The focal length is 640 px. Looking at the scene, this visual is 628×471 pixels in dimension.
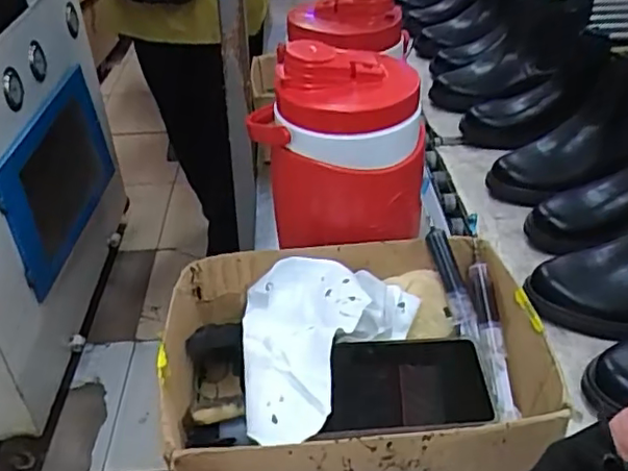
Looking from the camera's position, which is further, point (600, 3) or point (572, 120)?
point (600, 3)

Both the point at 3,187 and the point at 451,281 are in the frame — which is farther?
the point at 3,187

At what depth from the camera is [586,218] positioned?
2.393 feet

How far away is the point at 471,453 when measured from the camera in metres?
0.42

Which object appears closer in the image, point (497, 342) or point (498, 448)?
point (498, 448)

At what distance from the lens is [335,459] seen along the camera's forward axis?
1.334 feet

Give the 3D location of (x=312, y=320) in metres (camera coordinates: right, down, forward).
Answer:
(-0.001, 0.070, 0.523)

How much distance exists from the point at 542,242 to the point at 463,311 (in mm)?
247

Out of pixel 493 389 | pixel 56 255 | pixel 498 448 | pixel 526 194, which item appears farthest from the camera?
pixel 56 255

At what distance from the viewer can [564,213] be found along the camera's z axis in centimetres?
74.0

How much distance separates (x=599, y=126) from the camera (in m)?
0.82

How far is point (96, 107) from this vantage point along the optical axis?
66.16 inches

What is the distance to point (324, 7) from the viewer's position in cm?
68.3

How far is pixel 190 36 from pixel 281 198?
84.1 cm

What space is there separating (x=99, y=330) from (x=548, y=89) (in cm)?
125.8

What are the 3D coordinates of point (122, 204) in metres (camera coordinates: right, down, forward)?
(-0.549, -0.088, 1.830)

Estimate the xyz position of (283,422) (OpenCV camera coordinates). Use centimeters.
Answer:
(-2.2, 13.6, 46.4)

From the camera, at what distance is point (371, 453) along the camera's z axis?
1.333ft

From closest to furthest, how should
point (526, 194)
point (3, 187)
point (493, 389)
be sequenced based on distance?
1. point (493, 389)
2. point (526, 194)
3. point (3, 187)

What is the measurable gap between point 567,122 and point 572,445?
634mm

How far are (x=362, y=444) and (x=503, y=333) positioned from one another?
17.6 centimetres

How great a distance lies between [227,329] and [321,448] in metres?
0.19

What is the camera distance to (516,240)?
2.520 ft
